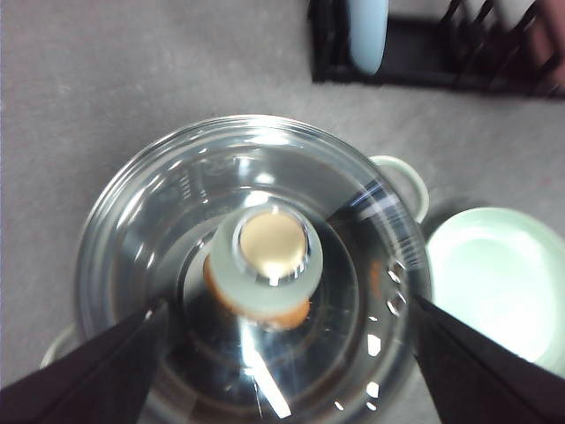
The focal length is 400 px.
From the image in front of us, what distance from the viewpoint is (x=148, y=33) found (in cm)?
51.2

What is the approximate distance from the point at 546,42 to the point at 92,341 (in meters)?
0.641

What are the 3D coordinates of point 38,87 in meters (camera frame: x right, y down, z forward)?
(-0.291, -0.140, 0.458)

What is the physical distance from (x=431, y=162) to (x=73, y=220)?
414 mm

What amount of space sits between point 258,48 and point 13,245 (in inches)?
14.29

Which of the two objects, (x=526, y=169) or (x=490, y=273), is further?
(x=526, y=169)

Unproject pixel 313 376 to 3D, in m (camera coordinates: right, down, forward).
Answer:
(0.017, 0.139, 0.338)

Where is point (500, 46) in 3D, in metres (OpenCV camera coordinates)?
(0.279, -0.224, 0.547)

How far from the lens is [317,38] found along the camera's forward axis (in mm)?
519

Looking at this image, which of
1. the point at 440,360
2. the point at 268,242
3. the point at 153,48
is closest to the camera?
the point at 440,360

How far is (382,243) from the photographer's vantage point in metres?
0.314

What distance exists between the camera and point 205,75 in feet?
1.641

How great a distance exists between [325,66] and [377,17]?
12.3 centimetres

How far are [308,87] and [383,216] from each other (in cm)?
26.2

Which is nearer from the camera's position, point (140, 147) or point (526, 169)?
point (140, 147)

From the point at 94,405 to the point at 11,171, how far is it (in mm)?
425

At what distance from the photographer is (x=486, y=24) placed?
1.836ft

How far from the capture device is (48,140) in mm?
436

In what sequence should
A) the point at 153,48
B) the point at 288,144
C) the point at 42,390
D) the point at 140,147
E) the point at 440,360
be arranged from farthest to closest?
the point at 153,48 > the point at 140,147 > the point at 288,144 > the point at 440,360 > the point at 42,390

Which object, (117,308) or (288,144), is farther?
(288,144)

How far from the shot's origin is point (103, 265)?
0.891 feet

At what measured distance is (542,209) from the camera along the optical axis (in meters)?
0.508

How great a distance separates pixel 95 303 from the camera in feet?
0.854
